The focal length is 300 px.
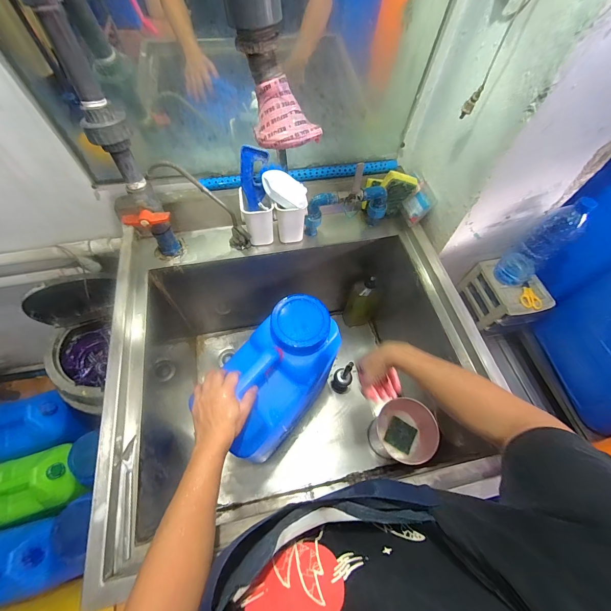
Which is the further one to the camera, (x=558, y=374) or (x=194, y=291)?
(x=194, y=291)

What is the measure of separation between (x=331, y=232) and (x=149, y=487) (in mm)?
667

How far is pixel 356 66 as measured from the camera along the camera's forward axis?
4.723ft

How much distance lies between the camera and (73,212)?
0.765 m

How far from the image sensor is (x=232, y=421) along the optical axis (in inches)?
19.00

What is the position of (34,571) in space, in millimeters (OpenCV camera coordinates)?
(-738, 726, 810)

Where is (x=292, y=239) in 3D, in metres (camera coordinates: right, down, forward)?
(-0.032, -0.162, 0.731)

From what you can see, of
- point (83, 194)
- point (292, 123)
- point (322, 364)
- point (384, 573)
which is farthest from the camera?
point (83, 194)

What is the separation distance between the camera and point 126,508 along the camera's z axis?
473 mm

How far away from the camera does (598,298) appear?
70.7cm

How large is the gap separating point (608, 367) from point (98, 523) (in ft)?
3.573

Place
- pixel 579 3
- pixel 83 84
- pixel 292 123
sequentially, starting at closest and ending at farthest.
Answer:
pixel 292 123
pixel 579 3
pixel 83 84

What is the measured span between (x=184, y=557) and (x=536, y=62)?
2.651ft

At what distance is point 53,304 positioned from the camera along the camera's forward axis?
0.849 meters

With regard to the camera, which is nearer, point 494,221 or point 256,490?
point 494,221

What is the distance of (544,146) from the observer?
1.724 ft

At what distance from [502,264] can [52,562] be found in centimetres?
148.1

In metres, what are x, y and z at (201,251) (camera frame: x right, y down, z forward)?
(-0.255, -0.132, 0.730)

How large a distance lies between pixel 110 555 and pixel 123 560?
21 mm

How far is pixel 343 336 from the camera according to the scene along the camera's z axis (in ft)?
3.627

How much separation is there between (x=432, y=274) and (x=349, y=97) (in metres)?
0.429

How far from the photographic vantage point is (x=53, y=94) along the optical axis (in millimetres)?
545

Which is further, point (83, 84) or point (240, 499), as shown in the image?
point (240, 499)
